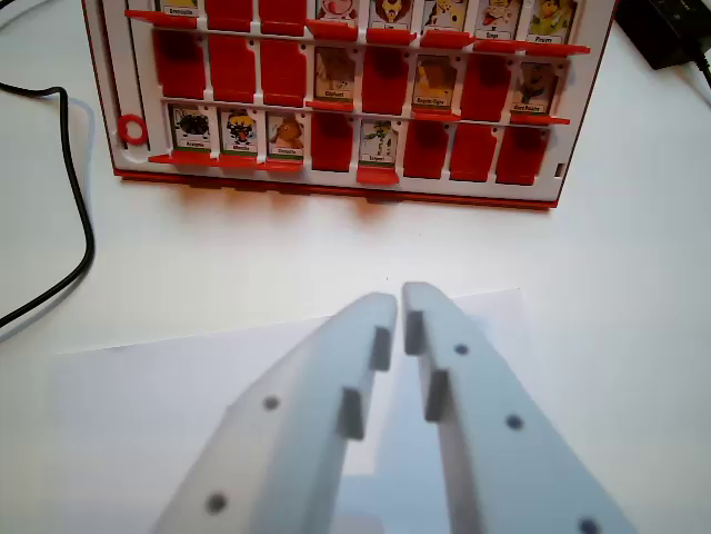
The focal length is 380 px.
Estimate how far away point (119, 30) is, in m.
0.227
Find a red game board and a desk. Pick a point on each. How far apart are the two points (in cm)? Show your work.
Red game board: at (344, 185), depth: about 27.0 cm
Desk: at (278, 260), depth: about 26.0 cm
Offset in the image plane: about 6.9 cm
Depth offset = 27.0 - 26.0 = 1.0 cm
Distance = sqrt(offset in the image plane^2 + depth offset^2) = sqrt(6.9^2 + 1.0^2) = 7.0 cm
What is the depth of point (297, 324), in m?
0.244
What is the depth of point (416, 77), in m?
0.241
